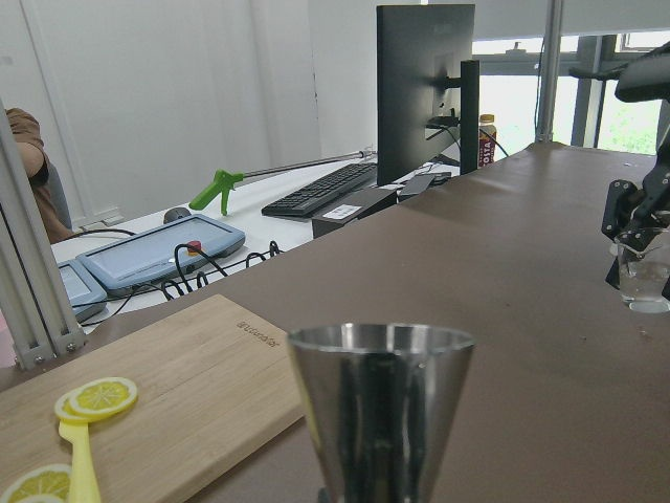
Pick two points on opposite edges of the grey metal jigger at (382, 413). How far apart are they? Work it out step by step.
True span ≈ 3.5 cm
Edges: (306, 413), (453, 413)
Span in pixels = 453 - 306 = 147 px
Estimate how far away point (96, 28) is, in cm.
223.0
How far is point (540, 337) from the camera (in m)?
0.52
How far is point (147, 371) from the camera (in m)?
0.49
